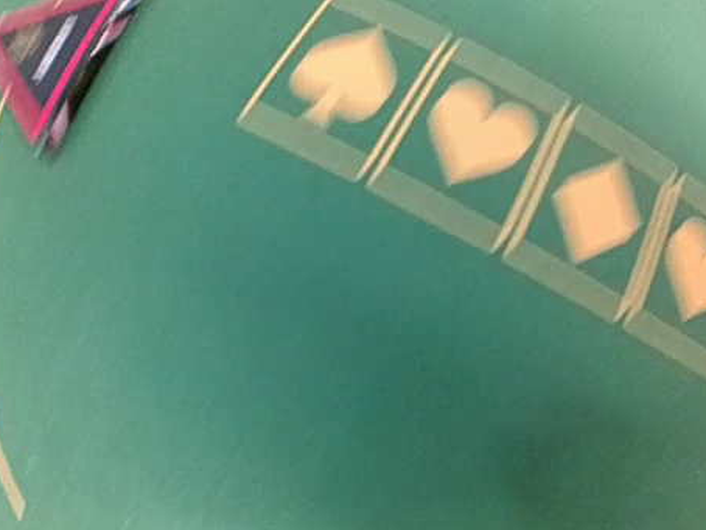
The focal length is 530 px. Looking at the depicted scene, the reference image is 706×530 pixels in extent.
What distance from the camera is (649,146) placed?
0.161 m

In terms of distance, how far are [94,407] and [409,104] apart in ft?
0.433

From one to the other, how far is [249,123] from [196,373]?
0.248 feet

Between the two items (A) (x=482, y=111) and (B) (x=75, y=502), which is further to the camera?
(A) (x=482, y=111)

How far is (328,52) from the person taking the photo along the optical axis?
162mm

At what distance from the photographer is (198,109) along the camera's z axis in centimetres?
15.7

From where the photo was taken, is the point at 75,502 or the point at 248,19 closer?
the point at 75,502

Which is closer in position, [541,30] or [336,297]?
[336,297]

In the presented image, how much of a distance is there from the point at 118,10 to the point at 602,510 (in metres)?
0.228

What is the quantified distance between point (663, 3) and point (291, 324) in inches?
7.67

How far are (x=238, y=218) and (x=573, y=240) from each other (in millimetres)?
101

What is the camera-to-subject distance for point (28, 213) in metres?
0.149

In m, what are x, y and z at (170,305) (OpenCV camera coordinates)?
(-0.052, 0.011, 0.145)

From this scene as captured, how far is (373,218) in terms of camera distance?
0.499 feet

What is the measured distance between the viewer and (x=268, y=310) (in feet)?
0.479

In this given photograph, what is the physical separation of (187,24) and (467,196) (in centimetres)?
11.1

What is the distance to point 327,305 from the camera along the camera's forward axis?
147 millimetres

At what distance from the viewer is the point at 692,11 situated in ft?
0.578

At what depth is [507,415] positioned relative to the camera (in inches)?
5.62

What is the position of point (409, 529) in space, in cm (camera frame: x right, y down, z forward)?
(1.5, 7.4, 13.5)

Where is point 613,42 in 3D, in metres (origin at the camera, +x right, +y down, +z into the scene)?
(0.095, -0.085, 0.169)
